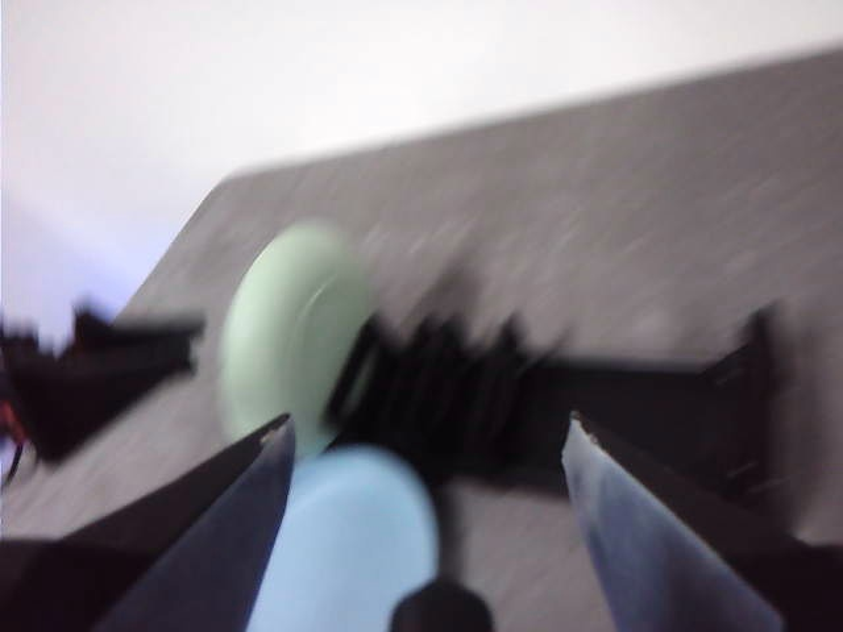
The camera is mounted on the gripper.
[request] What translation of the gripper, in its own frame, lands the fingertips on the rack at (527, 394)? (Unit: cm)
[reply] right: 7.7cm, then down: 15.8cm, then forward: 30.2cm
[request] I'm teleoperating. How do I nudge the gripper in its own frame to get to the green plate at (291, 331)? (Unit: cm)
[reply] left: 9.8cm, then down: 9.0cm, then forward: 27.0cm
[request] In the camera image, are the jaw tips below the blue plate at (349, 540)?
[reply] no
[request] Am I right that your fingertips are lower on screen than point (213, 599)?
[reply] no
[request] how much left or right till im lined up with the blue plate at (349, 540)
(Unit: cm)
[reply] left: 6.5cm
